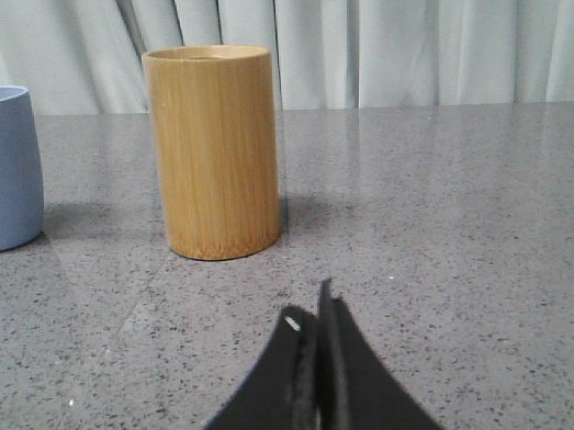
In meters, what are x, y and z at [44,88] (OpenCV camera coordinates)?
(-0.349, -0.183, 0.791)

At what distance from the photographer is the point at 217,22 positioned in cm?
74.2

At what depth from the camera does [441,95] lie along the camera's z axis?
29.30 inches

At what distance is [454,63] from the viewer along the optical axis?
2.345 ft

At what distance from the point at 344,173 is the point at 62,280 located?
0.265 m

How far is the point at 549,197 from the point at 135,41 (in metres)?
0.573

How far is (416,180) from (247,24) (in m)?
0.372

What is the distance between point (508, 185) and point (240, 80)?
26.2cm

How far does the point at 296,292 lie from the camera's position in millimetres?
320

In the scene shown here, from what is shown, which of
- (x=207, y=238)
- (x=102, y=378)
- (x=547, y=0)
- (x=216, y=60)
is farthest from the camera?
(x=547, y=0)

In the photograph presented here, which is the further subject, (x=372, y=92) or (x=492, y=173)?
(x=372, y=92)

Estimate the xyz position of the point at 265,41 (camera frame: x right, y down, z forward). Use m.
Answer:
(-0.030, -0.237, 0.731)

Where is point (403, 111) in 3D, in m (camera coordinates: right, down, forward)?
(0.159, -0.142, 0.732)

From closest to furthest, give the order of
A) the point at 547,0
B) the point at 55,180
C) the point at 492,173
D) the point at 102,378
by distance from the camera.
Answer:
1. the point at 102,378
2. the point at 492,173
3. the point at 55,180
4. the point at 547,0

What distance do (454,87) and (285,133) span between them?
25.6 cm

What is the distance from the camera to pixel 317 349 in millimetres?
94

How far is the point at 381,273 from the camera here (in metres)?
0.334

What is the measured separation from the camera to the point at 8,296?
0.336 meters

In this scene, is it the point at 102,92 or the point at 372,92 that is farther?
the point at 102,92

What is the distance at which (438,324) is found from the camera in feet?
0.929

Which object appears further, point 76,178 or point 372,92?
point 372,92

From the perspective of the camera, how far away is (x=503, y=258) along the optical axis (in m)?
0.344

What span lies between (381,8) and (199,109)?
45.4 cm
